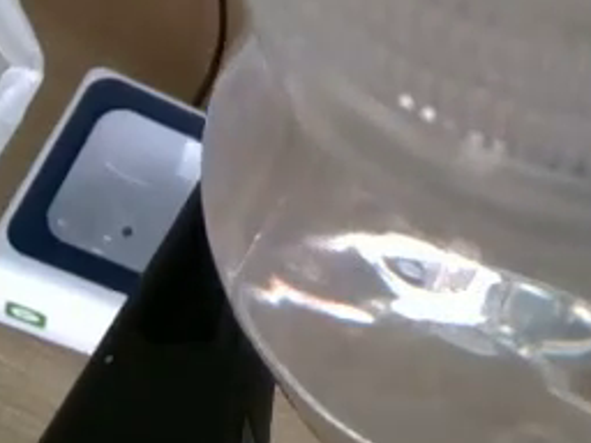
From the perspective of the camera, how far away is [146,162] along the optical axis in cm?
36.0

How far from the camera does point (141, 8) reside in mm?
473

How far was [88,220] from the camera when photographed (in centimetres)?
33.9

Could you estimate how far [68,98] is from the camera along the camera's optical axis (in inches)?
17.09

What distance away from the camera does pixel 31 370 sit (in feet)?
1.234

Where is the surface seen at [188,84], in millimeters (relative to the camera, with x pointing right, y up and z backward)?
(-63, 84, -462)

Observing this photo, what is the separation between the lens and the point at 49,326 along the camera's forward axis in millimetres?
366

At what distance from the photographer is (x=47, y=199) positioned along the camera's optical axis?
1.138 feet

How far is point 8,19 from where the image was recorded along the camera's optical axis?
0.323 meters
